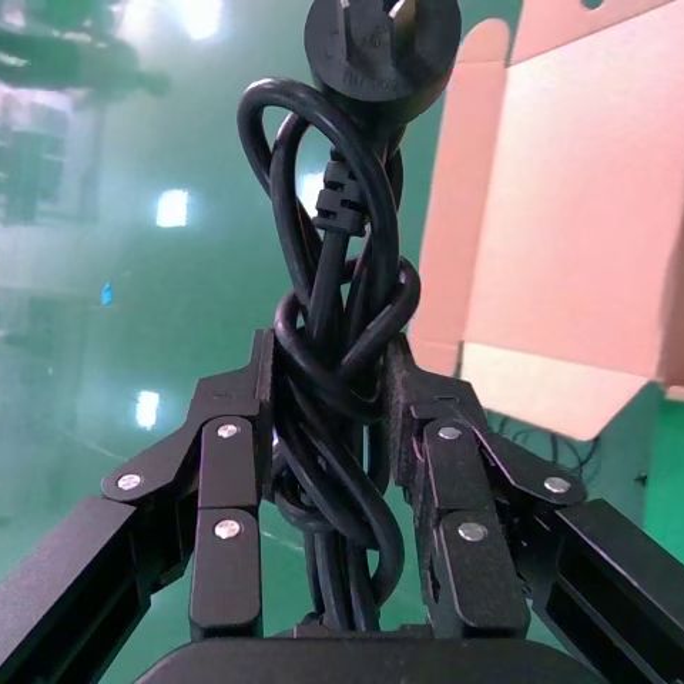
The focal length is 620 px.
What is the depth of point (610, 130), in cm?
39.5
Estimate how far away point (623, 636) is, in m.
0.091
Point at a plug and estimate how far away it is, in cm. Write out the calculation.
Position in the image: (384, 43)
Edge pixels: (309, 64), (452, 64)
Apparent size = 452 - 309 = 143 px
Real size ≈ 3.1 cm
Distance = focal length × real size / apparent size = 620 × 3.1 / 143 = 13.4 cm
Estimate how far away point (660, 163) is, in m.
0.362
